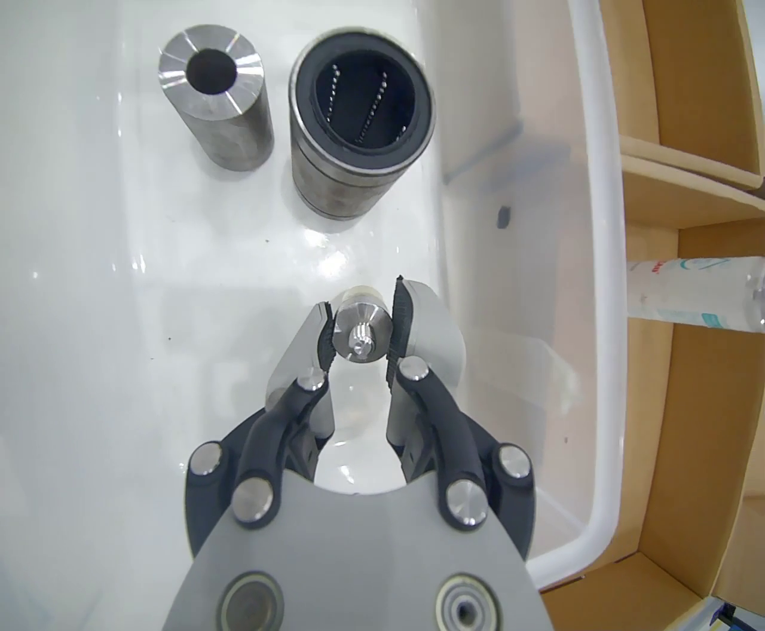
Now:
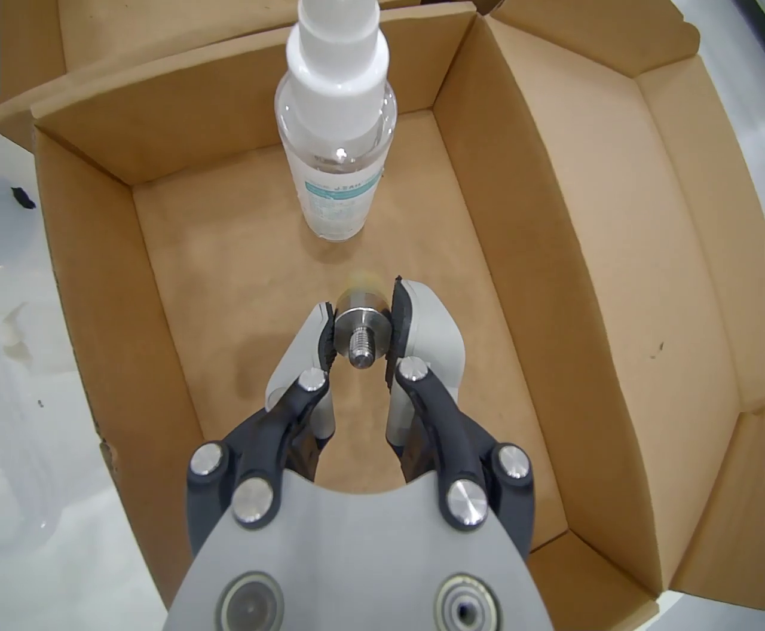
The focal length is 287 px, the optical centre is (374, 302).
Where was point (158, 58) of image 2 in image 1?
[652, 165]
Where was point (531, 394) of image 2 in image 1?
[656, 458]
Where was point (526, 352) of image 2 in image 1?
[672, 431]
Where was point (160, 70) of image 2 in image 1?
[650, 178]
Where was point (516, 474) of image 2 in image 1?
on the gripper
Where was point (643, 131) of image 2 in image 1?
out of view
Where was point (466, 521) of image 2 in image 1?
on the gripper
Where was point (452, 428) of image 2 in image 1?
on the gripper
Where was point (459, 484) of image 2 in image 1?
on the gripper
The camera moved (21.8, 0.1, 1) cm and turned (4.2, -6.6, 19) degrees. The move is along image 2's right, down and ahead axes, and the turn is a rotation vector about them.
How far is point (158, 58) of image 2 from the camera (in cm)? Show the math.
Match in image 1: (652, 165)
Lens distortion: too large to triangulate
Depth: about 11.3 cm
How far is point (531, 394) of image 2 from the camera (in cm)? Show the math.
Match in image 1: (656, 458)
Lens distortion: too large to triangulate
Depth: about 18.9 cm
